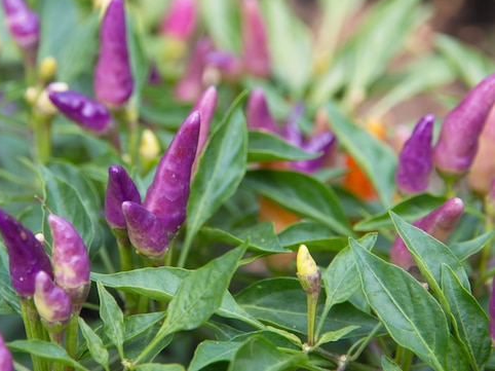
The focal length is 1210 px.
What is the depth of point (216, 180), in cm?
32.7
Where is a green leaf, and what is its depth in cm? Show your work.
Pixel: (216, 172)
Edges: (179, 264), (244, 94)
Apparent span = √((244 - 179)² + (264 - 94)²) = 182 px
Actual span ≈ 4.9 cm
Distance from the camera = focal length × actual span / apparent span = 1210 × 4.9 / 182 = 32.6 cm
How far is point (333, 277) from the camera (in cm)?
29.5
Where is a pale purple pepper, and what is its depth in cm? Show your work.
Pixel: (175, 177)
Edges: (162, 225), (192, 112)
Apparent span = √((192 - 162)² + (225 - 112)²) = 117 px
Actual span ≈ 2.9 cm
Distance from the camera = focal length × actual span / apparent span = 1210 × 2.9 / 117 = 30.0 cm
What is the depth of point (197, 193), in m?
0.33
